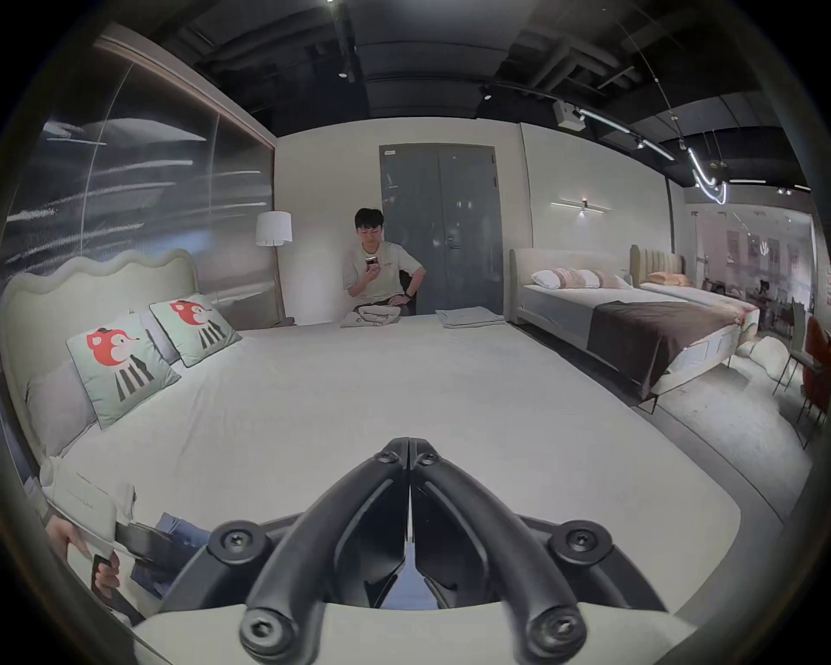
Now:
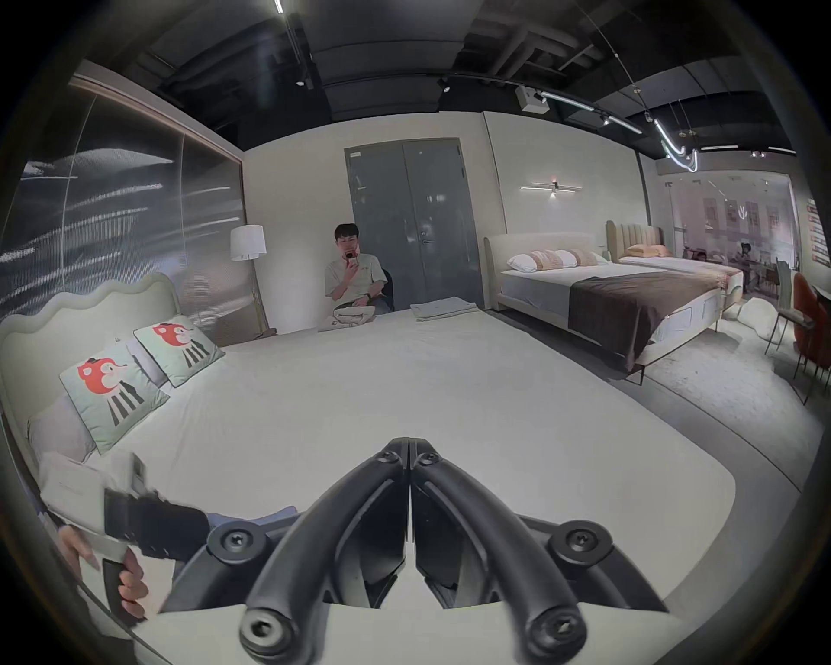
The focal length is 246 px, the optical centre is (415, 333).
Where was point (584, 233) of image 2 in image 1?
[609, 254]
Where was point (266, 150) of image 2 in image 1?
[300, 139]
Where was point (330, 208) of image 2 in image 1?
[357, 202]
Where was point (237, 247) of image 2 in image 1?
[262, 232]
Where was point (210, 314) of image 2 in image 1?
[228, 295]
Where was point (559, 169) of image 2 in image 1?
[590, 188]
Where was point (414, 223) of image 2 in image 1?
[442, 227]
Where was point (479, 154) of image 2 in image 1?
[512, 165]
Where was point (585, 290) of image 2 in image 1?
[608, 314]
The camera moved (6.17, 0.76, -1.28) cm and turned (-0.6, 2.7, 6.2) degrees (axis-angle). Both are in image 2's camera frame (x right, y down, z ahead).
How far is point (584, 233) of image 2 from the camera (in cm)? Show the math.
Same point in image 1: (609, 254)
Lens distortion: too large to triangulate
Estimated depth ≈ 295.5 cm
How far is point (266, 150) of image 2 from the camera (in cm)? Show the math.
Same point in image 1: (300, 139)
Lens distortion: too large to triangulate
Estimated depth ≈ 220.1 cm
